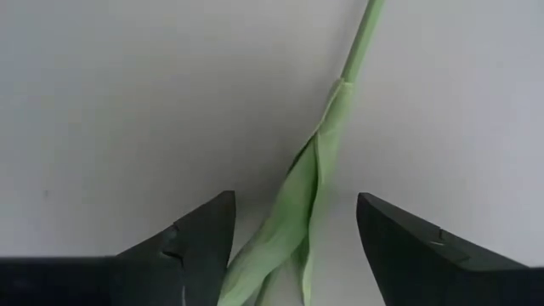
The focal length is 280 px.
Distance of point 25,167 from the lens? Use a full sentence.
The distance from the camera to point 25,167 comes out to 100 mm.
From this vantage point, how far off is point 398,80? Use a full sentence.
Looking through the camera, point 398,80 is about 96 mm away.
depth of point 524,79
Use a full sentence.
From the viewpoint of this photo, point 524,79 is 97 mm away.
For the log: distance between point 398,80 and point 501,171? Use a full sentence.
distance from point 398,80 to point 501,171 is roughly 57 mm
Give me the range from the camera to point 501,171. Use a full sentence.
The range from the camera to point 501,171 is 107 mm.
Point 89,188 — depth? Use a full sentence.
Point 89,188 lies at roughly 103 mm from the camera.
